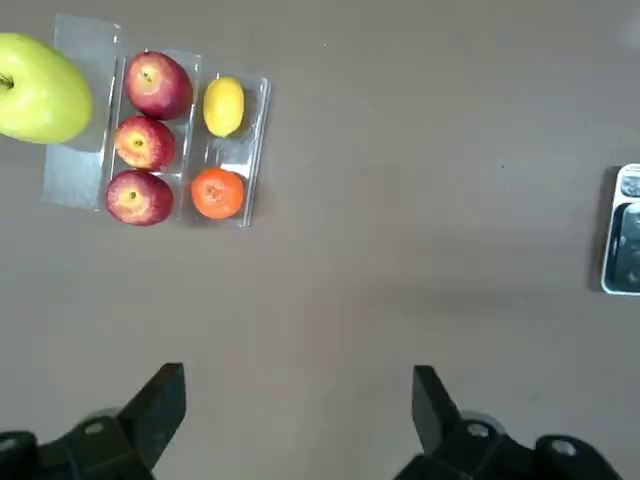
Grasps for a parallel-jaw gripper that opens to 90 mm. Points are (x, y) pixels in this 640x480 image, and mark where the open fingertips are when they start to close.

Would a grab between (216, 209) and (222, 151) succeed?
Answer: No

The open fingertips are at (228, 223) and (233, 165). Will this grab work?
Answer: Yes

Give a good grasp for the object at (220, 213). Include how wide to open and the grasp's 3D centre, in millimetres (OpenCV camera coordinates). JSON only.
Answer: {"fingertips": [[219, 163], [219, 223]], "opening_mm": 90, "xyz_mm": [-154, -79, 586]}

